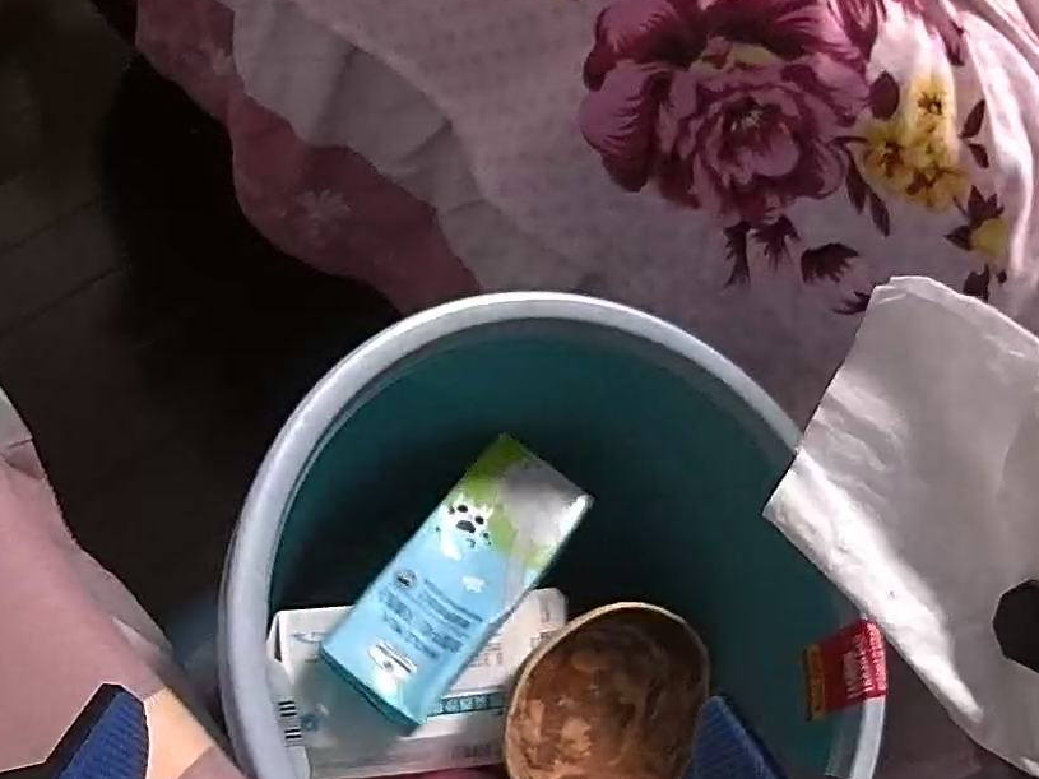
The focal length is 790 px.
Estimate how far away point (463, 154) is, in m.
0.389
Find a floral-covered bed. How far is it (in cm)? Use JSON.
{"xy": [885, 87], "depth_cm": 22.0}
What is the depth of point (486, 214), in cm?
40.3
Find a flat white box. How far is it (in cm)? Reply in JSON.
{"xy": [353, 745], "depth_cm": 30.5}
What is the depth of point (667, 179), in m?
0.301
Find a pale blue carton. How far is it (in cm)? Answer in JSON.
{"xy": [458, 578], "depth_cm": 30.2}
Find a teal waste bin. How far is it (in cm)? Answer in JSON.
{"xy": [388, 393], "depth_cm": 25.6}
